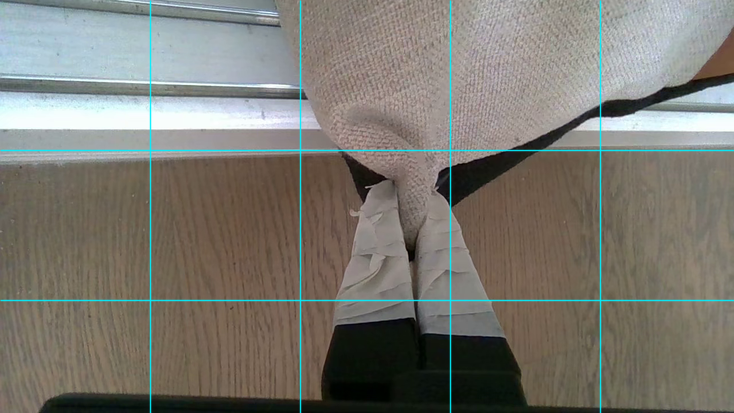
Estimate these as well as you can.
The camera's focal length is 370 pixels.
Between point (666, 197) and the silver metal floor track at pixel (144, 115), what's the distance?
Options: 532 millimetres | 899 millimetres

532 millimetres

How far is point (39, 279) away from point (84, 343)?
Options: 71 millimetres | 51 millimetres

51 millimetres

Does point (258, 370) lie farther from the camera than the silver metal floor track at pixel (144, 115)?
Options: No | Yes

Yes

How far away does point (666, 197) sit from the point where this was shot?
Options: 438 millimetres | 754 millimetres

438 millimetres

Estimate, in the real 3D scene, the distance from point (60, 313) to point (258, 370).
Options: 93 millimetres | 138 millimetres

138 millimetres

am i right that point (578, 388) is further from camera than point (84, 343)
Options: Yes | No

Yes

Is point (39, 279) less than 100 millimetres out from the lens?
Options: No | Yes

No

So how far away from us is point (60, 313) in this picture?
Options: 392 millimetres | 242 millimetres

242 millimetres

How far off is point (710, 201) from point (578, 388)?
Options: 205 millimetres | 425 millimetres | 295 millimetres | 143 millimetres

295 millimetres

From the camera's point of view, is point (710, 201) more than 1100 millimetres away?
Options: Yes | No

No

